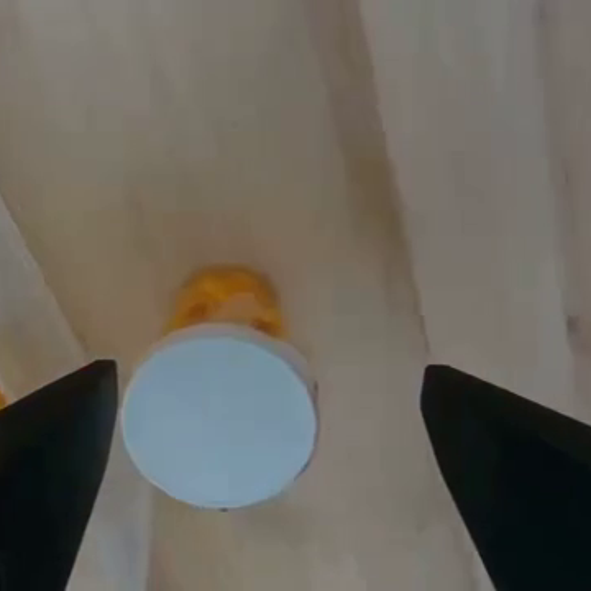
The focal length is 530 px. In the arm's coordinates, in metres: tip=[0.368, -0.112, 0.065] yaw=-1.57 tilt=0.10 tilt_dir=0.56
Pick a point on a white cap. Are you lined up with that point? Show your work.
White cap: pixel (219, 409)
Going straight down, the gripper lands at: (280, 378)
Error right in the picture ≈ -0.014 m
Error up in the picture ≈ -0.008 m
Picture right, in the arm's axes = (cos(yaw), sin(yaw)) = (cos(-1.57), sin(-1.57)) = (0.001, -1.000)
Picture up, in the arm's axes = (-sin(yaw), cos(yaw)) = (1.000, 0.001)
Move = error right · picture right + error up · picture up = -0.014 · (0.001, -1.000) + (-0.008) · (1.000, 0.001) = (-0.008, 0.014) m
Goal = tip + move = (0.368, -0.112) + (-0.008, 0.014) = (0.360, -0.098) m
Distance to move = √((-0.008)² + 0.014²) = 0.016 m
Lined up (within 0.02 m)? 0.016 < 0.02, so yes
